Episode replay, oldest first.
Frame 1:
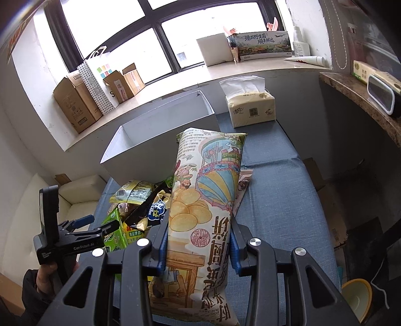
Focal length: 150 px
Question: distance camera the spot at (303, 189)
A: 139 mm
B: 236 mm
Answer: B

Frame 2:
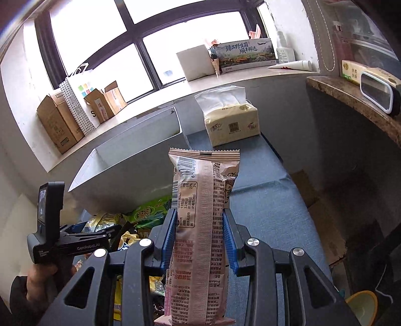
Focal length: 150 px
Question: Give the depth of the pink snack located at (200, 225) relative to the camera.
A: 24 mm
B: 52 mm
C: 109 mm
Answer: C

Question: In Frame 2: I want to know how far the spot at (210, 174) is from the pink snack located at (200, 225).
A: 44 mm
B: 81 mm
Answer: A

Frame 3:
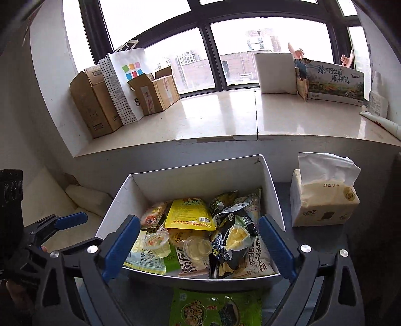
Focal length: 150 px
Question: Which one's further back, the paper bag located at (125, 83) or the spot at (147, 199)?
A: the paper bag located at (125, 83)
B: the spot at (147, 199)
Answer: A

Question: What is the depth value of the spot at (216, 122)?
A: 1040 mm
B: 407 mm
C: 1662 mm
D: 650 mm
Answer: B

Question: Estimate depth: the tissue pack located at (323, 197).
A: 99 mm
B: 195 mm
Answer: B

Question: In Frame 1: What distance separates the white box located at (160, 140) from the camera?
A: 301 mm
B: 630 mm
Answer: A

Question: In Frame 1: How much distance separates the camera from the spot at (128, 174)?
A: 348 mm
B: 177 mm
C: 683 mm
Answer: A

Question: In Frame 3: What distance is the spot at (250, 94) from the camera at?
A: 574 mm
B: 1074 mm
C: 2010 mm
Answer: A

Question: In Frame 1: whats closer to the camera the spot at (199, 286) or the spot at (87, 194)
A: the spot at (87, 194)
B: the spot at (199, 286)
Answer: B

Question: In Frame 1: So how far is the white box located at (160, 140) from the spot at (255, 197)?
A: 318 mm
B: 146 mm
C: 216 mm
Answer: C

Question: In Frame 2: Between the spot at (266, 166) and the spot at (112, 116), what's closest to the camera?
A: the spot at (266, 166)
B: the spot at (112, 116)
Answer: A

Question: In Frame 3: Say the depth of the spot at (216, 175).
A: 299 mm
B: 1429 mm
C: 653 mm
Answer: A

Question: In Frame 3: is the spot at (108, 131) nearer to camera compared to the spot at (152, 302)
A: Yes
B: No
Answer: B

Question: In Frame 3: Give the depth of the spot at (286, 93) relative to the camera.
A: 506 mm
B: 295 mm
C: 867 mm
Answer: A

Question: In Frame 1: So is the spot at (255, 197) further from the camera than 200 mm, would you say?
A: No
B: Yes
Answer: B

